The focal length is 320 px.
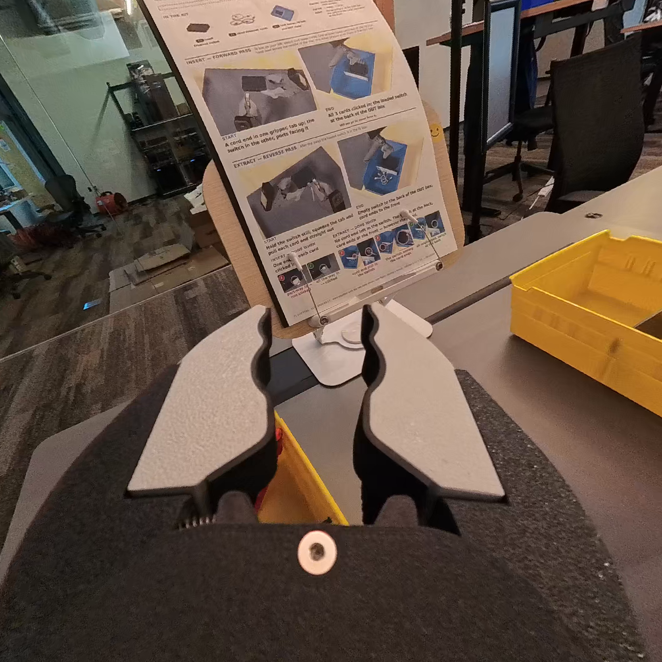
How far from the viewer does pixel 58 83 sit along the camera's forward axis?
4.61 metres

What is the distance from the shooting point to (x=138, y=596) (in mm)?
44

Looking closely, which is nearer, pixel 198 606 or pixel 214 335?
pixel 198 606

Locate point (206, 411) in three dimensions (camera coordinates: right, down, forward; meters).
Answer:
(-0.030, 0.020, 0.077)

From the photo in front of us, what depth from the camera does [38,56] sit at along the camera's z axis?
4.38 metres

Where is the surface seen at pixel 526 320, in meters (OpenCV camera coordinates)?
(0.288, -0.016, 0.483)

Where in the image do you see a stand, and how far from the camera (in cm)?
(445, 178), 46.5 cm

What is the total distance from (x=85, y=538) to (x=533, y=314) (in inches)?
20.85

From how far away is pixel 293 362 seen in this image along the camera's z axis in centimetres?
57.0

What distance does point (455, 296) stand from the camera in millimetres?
635

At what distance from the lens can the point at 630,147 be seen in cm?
126.2

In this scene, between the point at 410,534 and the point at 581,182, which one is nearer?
the point at 410,534

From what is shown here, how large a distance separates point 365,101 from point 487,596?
1.603 ft

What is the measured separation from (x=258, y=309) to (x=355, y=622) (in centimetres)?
9.5

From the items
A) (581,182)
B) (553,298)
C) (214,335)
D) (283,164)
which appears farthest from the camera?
(581,182)

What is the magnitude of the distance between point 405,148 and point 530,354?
348 millimetres

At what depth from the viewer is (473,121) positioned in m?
2.36

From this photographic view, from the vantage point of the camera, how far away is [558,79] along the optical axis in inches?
42.55
